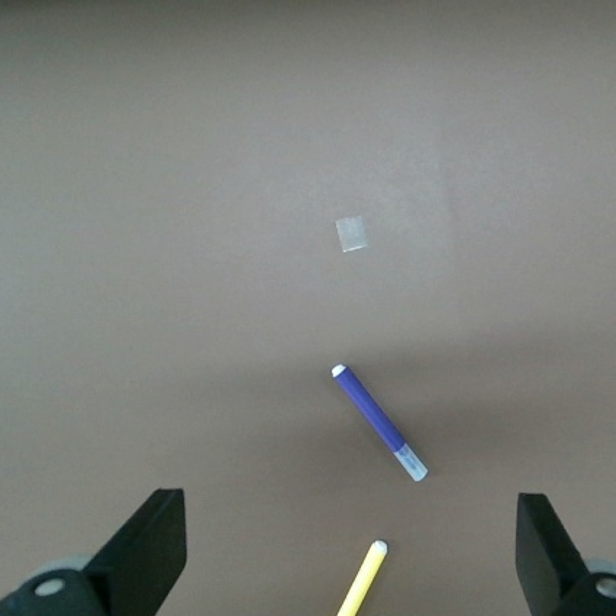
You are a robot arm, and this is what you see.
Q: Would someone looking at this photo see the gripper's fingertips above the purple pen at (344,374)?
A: No.
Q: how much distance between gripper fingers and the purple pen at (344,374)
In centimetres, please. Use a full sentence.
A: The gap from the gripper tips to the purple pen at (344,374) is around 36.1 centimetres.
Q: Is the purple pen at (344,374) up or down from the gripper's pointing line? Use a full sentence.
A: For pointing at the purple pen at (344,374), the required vertical shift in the gripper frame is down.
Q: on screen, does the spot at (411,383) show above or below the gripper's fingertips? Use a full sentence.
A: The spot at (411,383) appears above the gripper's fingertips in the photo.
